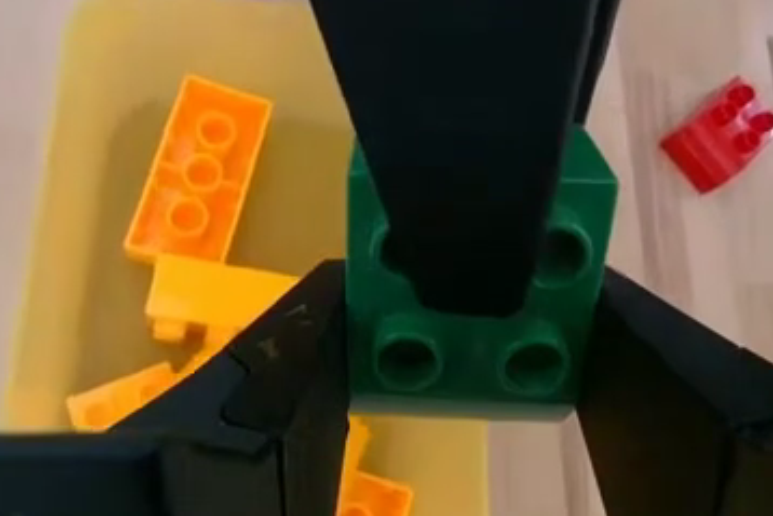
Which side of the yellow bin near [152, 35] would you tap to send it away from the middle of the picture, right or left?
right
Is the right half of the image free of the red block near [717, 141]?
no
Compared with panning left, does panning the camera right carry more or less chance of the yellow bin near [152, 35] blocking the middle of the view?
less
If a torch held at the camera lights two identical objects, which ends up lit more strongly, the green block near [439, 361] or the red block near [717, 141]?
the green block
After a horizontal flip of the picture, would the red block near [717, 141] sit further to the left or right than the green block near [439, 361]?
left
Would a student be correct in claiming the camera is closer to the red block near [717, 141] than to the green block near [439, 361]?
no
